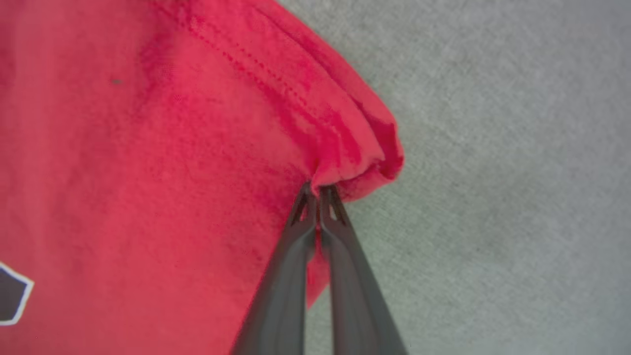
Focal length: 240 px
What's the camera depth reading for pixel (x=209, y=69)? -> About 0.091 metres
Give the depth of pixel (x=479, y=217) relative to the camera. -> About 0.118 metres
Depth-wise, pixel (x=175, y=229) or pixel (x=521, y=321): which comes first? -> Pixel (x=175, y=229)
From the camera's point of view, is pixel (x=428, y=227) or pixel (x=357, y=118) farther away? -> Pixel (x=428, y=227)
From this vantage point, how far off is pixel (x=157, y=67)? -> About 0.091 metres
